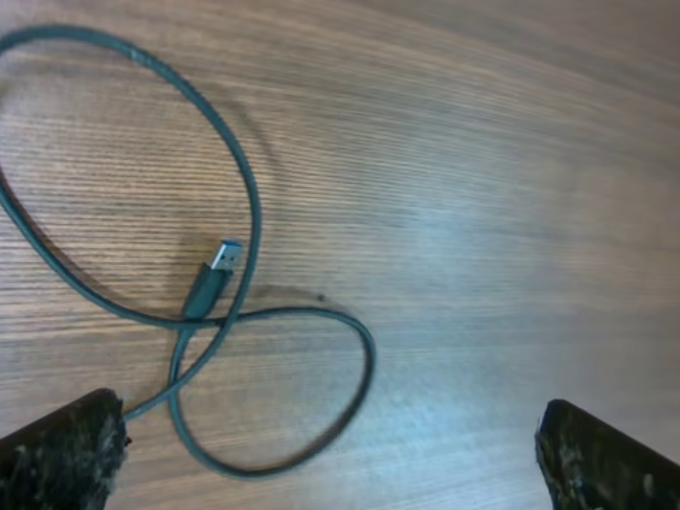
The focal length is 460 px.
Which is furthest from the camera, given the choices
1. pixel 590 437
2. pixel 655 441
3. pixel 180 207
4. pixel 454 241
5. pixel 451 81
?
pixel 655 441

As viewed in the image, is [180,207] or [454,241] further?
[454,241]

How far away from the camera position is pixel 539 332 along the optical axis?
31.3cm

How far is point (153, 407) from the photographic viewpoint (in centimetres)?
21.4

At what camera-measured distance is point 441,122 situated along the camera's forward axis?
0.796 ft

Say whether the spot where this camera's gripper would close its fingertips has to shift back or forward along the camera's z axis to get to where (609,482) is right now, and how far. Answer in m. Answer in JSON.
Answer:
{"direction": "back", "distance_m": 0.022}

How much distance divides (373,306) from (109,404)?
0.173 m

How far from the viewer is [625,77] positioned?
29.2 cm

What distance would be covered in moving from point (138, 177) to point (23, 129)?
4.2 centimetres

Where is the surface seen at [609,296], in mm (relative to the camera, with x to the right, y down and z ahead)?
(198, 31, 335)

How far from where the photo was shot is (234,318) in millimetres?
211

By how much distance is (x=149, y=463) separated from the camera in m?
0.219

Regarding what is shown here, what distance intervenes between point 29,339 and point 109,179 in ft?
0.241

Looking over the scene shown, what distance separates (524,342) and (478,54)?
0.606 ft

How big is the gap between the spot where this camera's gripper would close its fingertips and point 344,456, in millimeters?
192

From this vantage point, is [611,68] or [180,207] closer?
[180,207]

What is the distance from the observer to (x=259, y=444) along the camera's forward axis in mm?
242

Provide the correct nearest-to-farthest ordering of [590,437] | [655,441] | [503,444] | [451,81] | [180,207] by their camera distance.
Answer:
1. [590,437]
2. [180,207]
3. [451,81]
4. [503,444]
5. [655,441]

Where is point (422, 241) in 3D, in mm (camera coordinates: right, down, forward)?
(46, -7, 255)

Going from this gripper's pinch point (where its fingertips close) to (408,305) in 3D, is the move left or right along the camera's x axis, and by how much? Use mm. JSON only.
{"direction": "right", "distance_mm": 40}

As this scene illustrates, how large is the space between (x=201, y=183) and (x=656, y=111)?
305mm

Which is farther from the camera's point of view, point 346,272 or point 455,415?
point 455,415

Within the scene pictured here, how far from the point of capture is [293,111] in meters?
0.209

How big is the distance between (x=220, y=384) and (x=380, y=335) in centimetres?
9.0

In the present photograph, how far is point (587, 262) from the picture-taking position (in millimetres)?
316

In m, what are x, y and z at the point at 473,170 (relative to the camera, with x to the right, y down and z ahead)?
(0.075, -0.047, 0.258)

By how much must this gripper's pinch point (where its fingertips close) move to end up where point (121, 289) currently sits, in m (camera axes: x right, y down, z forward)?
(-0.092, -0.019, 0.101)
